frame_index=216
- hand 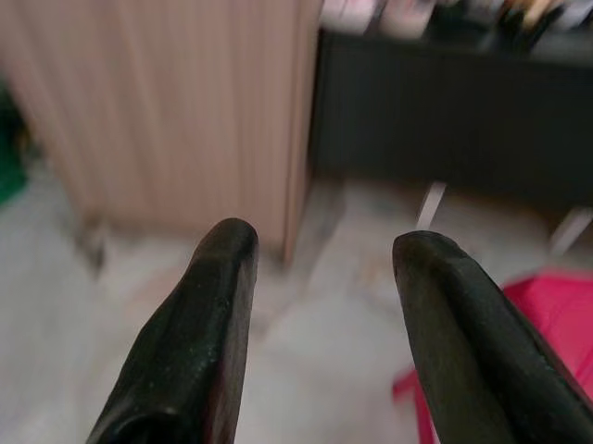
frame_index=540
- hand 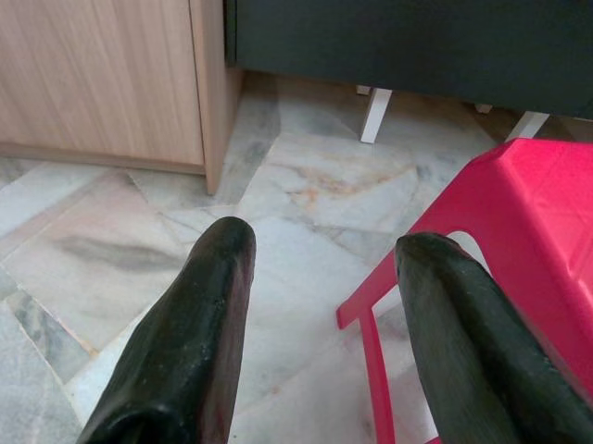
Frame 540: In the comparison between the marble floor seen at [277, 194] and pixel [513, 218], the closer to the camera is pixel [513, 218].
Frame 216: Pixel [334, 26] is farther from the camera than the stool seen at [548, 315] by 12 inches.
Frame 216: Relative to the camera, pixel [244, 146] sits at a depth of 29 inches.
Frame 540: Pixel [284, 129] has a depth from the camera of 40 inches.
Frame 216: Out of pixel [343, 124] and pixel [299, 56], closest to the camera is pixel [299, 56].
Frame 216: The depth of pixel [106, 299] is 35 inches.
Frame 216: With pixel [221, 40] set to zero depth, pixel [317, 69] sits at 7 inches.
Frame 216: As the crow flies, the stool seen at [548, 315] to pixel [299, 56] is 20 inches.
